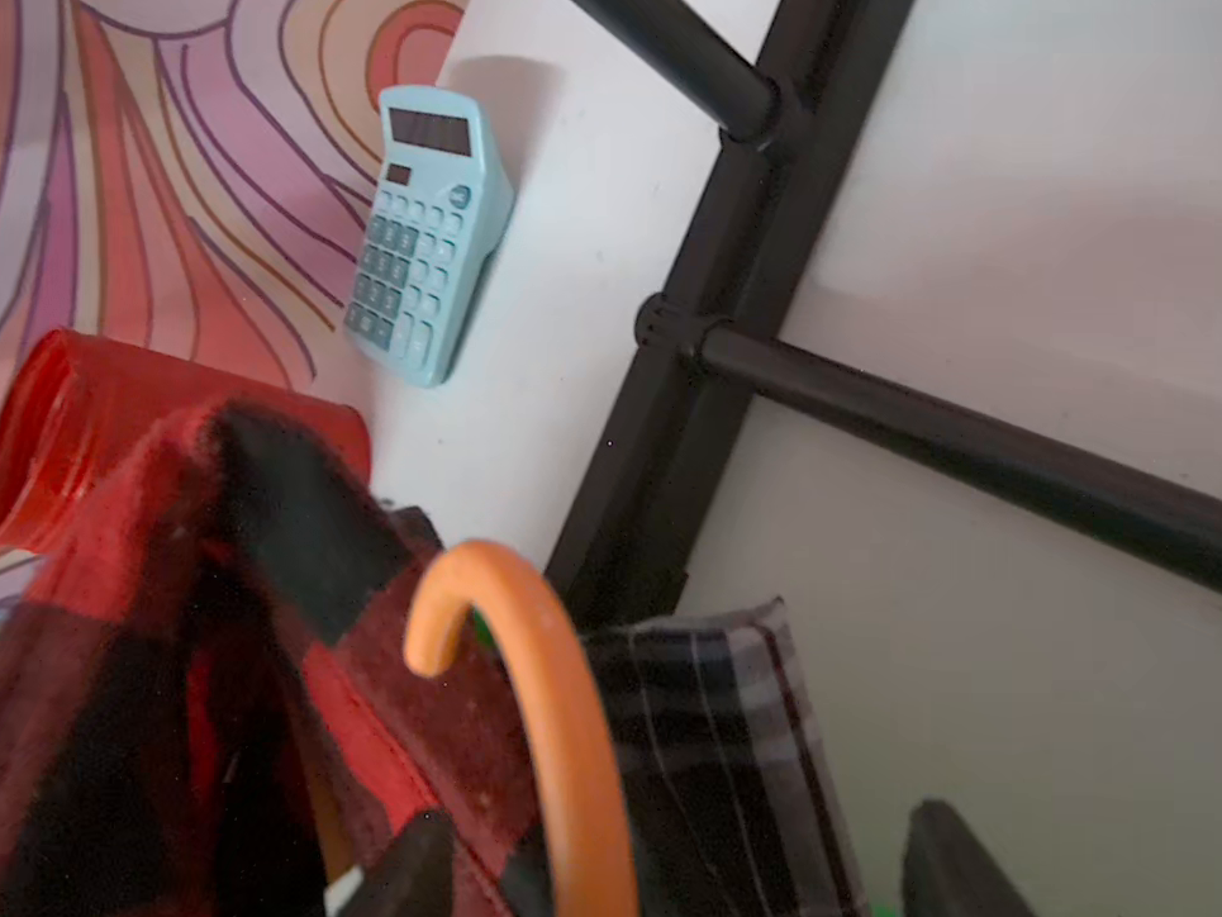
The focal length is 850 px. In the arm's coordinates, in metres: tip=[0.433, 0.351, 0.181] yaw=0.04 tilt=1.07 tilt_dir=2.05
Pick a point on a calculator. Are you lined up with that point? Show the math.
Calculator: pixel (445, 195)
Where the gripper would land if it went straight down: (732, 858)
Error right in the picture: about -0.277 m
Error up in the picture: about 0.283 m
Picture right, in the arm's axes = (cos(yaw), sin(yaw)) = (cos(0.04), sin(0.04)) = (0.999, 0.040)
Picture up, in the arm's axes = (-sin(yaw), cos(yaw)) = (-0.040, 0.999)
Move = error right * picture right + error up * picture up = -0.277 * (0.999, 0.040) + 0.283 * (-0.040, 0.999) = (-0.288, 0.272) m
New position = tip + move = (0.433, 0.351) + (-0.288, 0.272) = (0.145, 0.623) m
Distance to move = sqrt((-0.288)^2 + 0.272^2) = 0.396 m
Lined up (within 0.02 m)? 0.396 >= 0.02, so no
